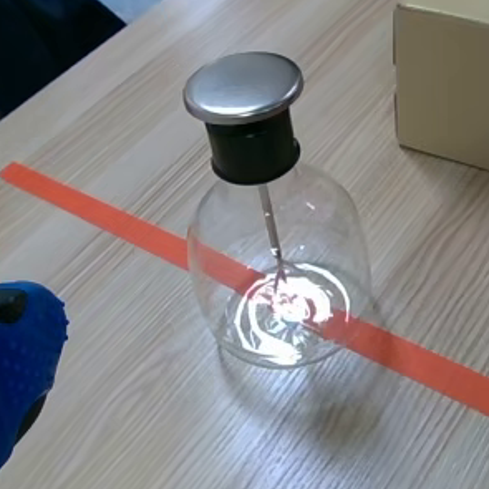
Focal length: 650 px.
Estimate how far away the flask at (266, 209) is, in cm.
32.1
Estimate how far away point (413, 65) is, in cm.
39.9
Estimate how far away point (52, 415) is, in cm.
36.5
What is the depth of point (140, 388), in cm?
36.5
